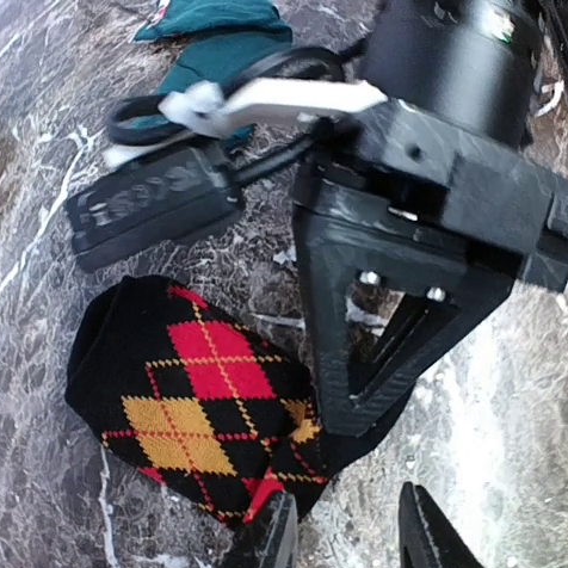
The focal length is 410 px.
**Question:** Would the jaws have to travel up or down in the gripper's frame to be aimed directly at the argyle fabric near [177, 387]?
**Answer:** Down.

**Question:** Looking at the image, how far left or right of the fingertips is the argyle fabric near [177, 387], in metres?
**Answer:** Left by 0.072 m.

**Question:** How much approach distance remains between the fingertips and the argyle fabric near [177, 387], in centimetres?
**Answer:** 7.2 cm.

